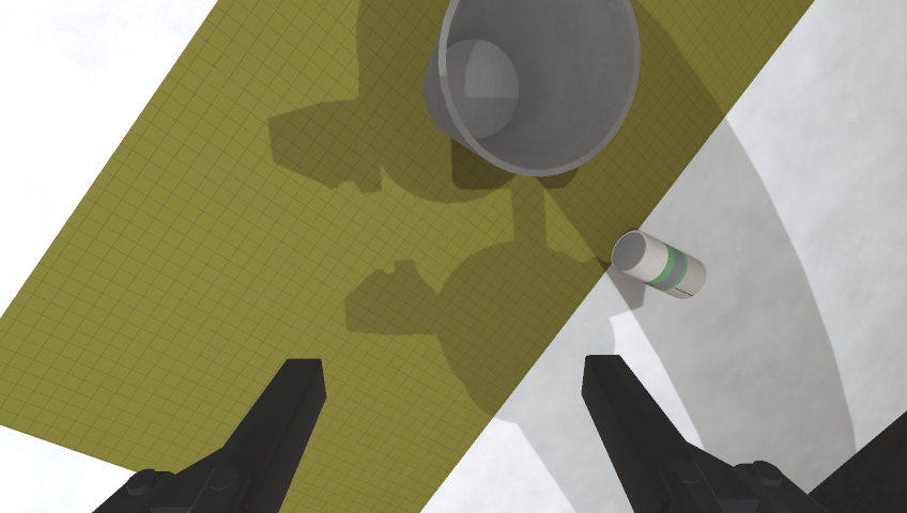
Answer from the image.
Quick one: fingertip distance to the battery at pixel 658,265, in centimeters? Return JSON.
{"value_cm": 22.6}
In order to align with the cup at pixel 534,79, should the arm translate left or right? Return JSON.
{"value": "right"}
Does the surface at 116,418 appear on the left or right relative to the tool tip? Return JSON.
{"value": "left"}
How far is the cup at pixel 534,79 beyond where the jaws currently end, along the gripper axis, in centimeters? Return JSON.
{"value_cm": 16.9}
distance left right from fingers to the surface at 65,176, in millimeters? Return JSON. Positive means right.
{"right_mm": -201}
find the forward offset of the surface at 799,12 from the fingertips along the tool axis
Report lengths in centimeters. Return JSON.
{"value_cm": 25.0}
